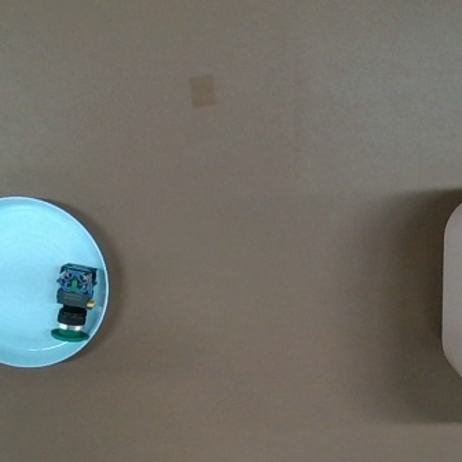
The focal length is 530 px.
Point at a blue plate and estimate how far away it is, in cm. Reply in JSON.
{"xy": [4, 250], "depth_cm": 57.1}
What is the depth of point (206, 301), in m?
0.576
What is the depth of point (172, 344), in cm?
58.6
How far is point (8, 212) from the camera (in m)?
0.562
